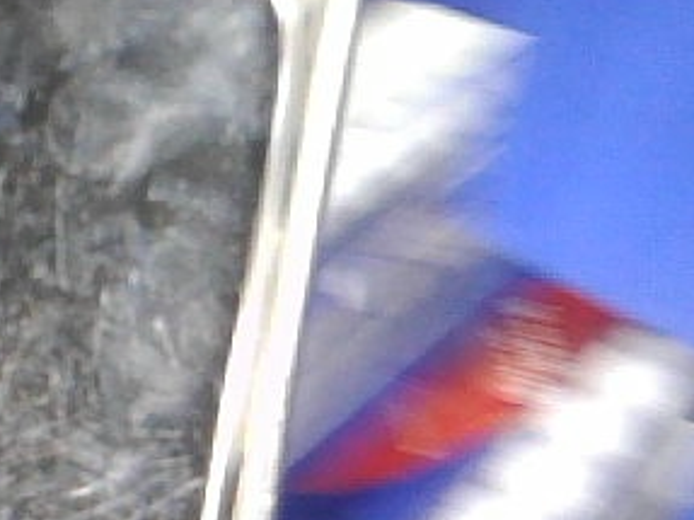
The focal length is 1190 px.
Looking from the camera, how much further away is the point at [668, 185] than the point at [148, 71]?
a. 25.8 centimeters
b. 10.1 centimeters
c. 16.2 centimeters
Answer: a
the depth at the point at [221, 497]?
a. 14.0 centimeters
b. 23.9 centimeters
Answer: a
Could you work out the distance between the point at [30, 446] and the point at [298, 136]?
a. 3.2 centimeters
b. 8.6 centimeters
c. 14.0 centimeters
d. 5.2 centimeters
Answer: d
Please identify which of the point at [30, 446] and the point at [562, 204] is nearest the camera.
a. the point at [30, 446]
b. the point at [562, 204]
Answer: a
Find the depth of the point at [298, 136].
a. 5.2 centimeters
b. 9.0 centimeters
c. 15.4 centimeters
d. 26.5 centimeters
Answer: c
